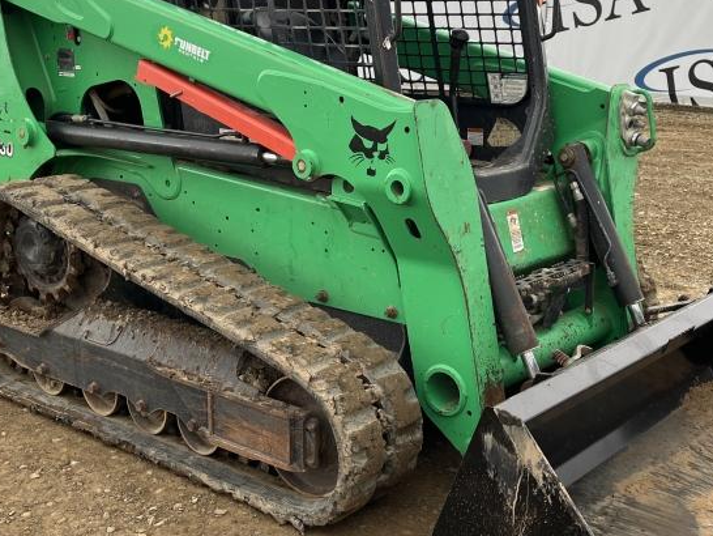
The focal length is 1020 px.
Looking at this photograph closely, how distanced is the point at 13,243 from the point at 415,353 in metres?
1.94

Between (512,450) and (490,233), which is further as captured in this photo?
(490,233)

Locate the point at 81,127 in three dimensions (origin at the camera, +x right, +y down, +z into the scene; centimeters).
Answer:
(-112, -57, 422)

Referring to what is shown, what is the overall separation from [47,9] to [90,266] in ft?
3.36

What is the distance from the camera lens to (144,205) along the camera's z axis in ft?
13.6

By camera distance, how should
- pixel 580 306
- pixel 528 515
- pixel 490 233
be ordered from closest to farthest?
1. pixel 528 515
2. pixel 490 233
3. pixel 580 306

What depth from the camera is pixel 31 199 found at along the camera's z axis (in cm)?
403

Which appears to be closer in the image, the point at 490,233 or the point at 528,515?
the point at 528,515

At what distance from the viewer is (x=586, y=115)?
13.5 feet

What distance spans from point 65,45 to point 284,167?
1.29 m

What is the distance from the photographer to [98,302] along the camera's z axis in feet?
13.3

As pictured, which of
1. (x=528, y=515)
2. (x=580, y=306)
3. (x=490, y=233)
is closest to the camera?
(x=528, y=515)

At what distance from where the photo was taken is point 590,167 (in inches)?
158

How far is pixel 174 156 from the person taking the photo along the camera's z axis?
391cm

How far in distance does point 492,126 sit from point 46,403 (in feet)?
7.07

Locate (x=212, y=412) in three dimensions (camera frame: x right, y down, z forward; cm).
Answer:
(-49, 49, 351)

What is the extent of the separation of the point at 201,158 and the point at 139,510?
127cm

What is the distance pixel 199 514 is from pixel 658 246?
4.42 metres

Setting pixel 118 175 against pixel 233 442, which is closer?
pixel 233 442

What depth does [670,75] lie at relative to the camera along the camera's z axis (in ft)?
44.2

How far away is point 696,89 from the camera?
13388mm

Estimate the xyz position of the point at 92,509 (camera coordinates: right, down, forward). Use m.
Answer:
(-0.89, 0.81, 3.51)

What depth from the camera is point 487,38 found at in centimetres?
433
